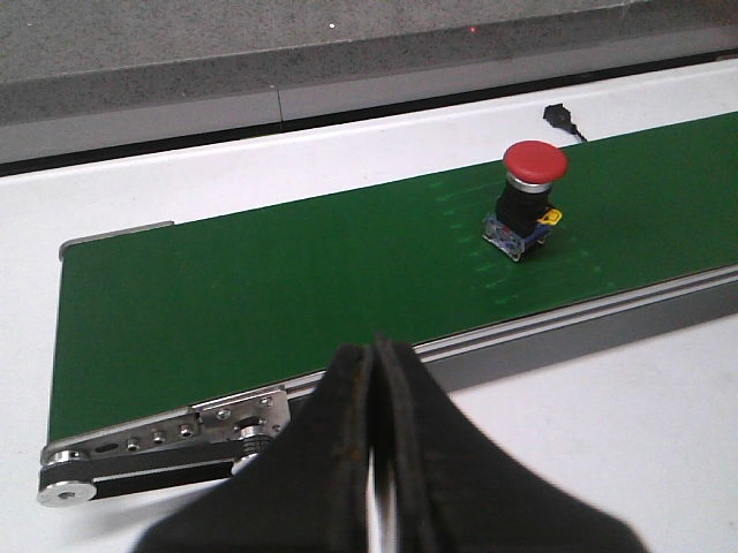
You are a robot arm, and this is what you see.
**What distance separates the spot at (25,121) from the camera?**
0.525 m

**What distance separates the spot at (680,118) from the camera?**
0.615 m

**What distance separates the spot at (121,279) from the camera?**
0.378 m

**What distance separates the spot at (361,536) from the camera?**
0.067 m

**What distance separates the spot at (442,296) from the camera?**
0.366 m

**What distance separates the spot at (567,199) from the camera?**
0.426 m

